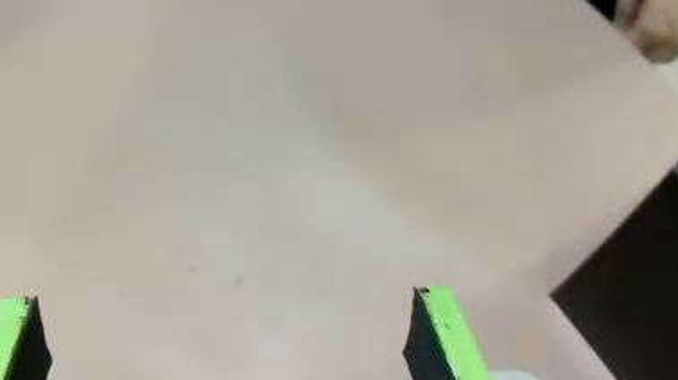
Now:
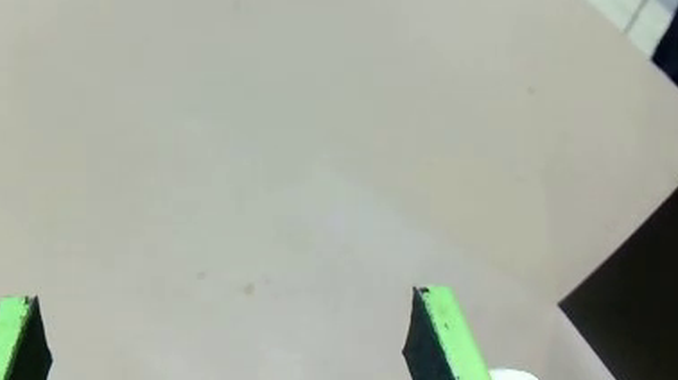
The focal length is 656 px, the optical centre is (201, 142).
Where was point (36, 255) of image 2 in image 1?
[30, 251]
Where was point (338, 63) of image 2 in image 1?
[329, 59]
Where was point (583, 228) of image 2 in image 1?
[575, 221]
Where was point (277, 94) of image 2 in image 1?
[269, 89]
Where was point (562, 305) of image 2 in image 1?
[553, 296]
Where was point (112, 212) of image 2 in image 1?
[105, 208]
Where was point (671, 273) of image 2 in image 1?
[663, 263]
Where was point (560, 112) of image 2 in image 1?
[551, 106]
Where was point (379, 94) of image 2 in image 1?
[370, 89]
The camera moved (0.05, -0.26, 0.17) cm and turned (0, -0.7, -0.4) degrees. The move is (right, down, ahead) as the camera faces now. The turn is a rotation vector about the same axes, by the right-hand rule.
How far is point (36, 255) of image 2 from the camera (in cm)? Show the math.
Match in image 1: (30, 251)
Lens distortion: small
Corrected for the turn = (30, 251) rotated by (0, 0.7, 0.4) degrees = (38, 249)
Parallax in y = 249 - 255 = -6 px, too small to triangulate
Estimated depth ≈ 36.2 cm
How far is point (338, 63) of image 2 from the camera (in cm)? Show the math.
Match in image 1: (329, 59)
Lens distortion: small
Corrected for the turn = (329, 59) rotated by (0, 0.7, 0.4) degrees = (338, 60)
Parallax in y = 60 - 63 = -3 px, too small to triangulate
Estimated depth ≈ 39.8 cm
